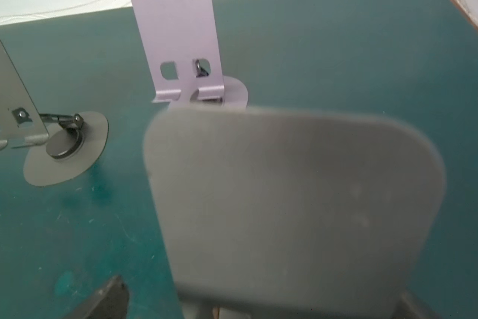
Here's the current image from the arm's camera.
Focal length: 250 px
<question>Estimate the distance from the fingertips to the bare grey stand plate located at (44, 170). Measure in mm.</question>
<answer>245 mm</answer>
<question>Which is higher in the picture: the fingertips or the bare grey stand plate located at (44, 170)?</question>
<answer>the bare grey stand plate located at (44, 170)</answer>
